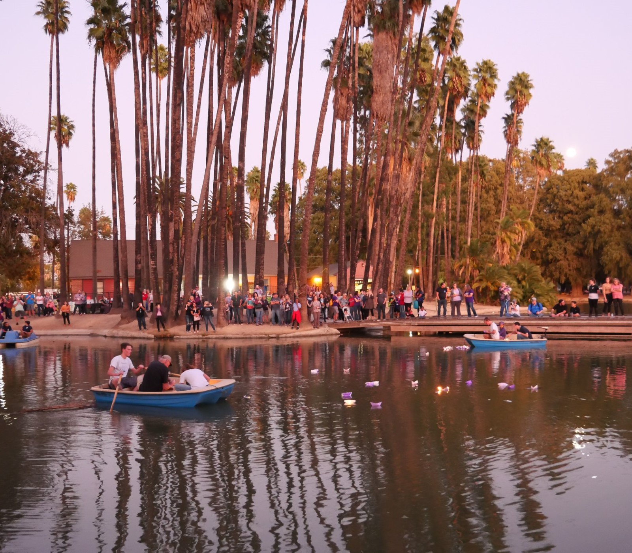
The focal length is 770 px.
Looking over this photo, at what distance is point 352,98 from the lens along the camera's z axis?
4925 cm

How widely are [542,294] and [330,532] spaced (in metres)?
50.4

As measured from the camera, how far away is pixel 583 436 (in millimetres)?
13641

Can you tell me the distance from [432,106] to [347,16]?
9160mm

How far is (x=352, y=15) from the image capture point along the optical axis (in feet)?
143

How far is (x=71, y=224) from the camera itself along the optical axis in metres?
70.8

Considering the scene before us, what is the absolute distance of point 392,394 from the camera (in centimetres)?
1848

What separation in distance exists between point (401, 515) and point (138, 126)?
1588 inches

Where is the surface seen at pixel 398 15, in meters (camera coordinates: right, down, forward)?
(4.89, -15.39, 45.38)

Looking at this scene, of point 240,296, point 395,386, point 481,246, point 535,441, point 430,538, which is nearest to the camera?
point 430,538

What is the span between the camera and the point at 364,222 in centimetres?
7412

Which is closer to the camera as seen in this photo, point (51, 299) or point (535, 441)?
point (535, 441)

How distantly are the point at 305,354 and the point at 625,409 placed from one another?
1433 cm

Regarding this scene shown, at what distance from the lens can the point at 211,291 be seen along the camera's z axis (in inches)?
2060

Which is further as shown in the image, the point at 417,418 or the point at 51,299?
the point at 51,299

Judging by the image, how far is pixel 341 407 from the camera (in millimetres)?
16828

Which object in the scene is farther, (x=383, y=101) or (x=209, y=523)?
(x=383, y=101)

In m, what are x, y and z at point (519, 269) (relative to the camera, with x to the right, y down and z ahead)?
(15.08, -0.54, 57.00)

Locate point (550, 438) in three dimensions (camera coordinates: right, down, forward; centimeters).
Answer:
(411, 285, 1350)

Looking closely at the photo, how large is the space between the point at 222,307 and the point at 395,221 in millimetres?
14753

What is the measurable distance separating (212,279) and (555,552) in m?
45.8

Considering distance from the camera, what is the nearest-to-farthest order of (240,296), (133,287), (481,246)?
(240,296), (481,246), (133,287)

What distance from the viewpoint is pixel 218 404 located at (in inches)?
698
